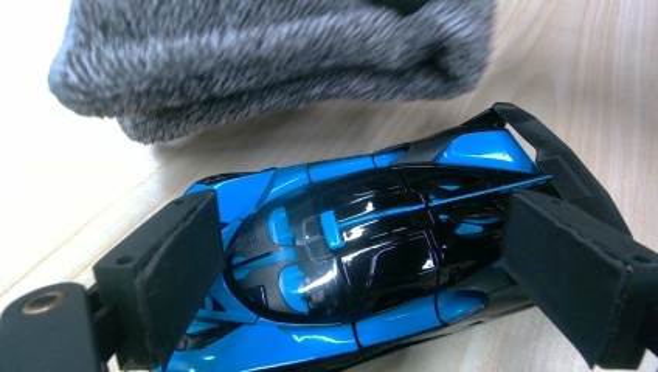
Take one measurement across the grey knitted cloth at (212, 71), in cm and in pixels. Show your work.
True size ~ 13.1 cm
Edge pixels: (50, 71), (481, 71)
Apparent size = 481 - 50 = 431 px
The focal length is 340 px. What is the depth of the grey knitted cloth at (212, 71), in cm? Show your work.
Depth = focal length * true size / apparent size = 340 * 13.1 / 431 = 10.3 cm
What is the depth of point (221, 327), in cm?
9.1
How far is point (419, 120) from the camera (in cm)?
16.7
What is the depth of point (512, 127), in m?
0.122
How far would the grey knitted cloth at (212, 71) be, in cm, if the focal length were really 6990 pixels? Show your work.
Depth = focal length * true size / apparent size = 6990 * 13.1 / 431 = 212.5 cm
